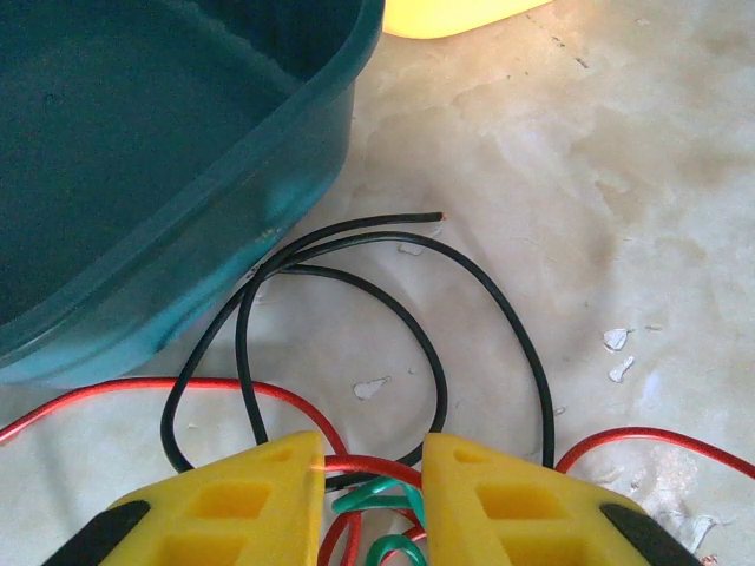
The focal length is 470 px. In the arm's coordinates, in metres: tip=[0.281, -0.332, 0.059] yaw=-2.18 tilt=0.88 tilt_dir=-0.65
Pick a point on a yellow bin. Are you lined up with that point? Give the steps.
Yellow bin: pixel (409, 18)
Spot straight below the gripper: (368, 463)
Error right in the picture: about 0.015 m
Error up in the picture: about 0.163 m
Picture right, in the arm's axes = (cos(yaw), sin(yaw)) = (cos(-2.18), sin(-2.18)) = (-0.572, -0.820)
Picture up, in the arm's axes = (-sin(yaw), cos(yaw)) = (0.820, -0.572)
Move = error right * picture right + error up * picture up = 0.015 * (-0.572, -0.820) + 0.163 * (0.820, -0.572) = (0.125, -0.106) m
New position = tip + move = (0.281, -0.332) + (0.125, -0.106) = (0.406, -0.438) m
Distance to move = sqrt(0.125^2 + (-0.106)^2) = 0.164 m
Lined up (within 0.02 m)? 0.164 >= 0.02, so no
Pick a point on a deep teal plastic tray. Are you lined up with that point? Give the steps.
Deep teal plastic tray: pixel (174, 130)
Spot straight below the gripper: (368, 463)
Error right in the picture: about -0.073 m
Error up in the picture: about 0.117 m
Picture right, in the arm's axes = (cos(yaw), sin(yaw)) = (cos(-2.18), sin(-2.18)) = (-0.572, -0.820)
Picture up, in the arm's axes = (-sin(yaw), cos(yaw)) = (0.820, -0.572)
Move = error right * picture right + error up * picture up = -0.073 * (-0.572, -0.820) + 0.117 * (0.820, -0.572) = (0.138, -0.007) m
New position = tip + move = (0.281, -0.332) + (0.138, -0.007) = (0.419, -0.339) m
Distance to move = sqrt(0.138^2 + (-0.007)^2) = 0.138 m
Lined up (within 0.02 m)? 0.138 >= 0.02, so no
